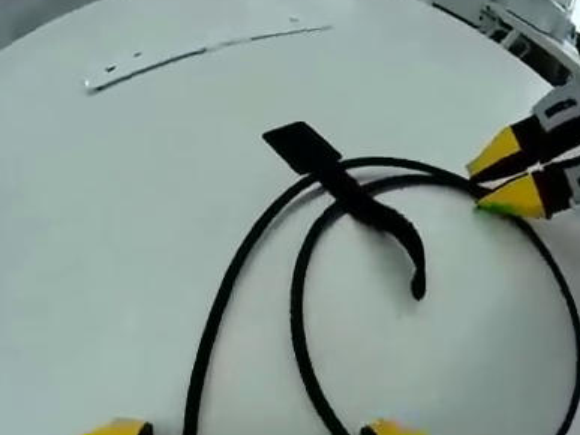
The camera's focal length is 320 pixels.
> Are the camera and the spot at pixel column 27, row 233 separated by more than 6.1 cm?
Yep
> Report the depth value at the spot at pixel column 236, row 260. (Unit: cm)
14.4 cm
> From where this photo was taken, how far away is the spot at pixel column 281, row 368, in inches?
4.7 in
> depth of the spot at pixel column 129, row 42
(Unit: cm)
31.7 cm
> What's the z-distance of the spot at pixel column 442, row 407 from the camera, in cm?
11.3 cm
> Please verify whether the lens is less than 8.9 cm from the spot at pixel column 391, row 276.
Nope
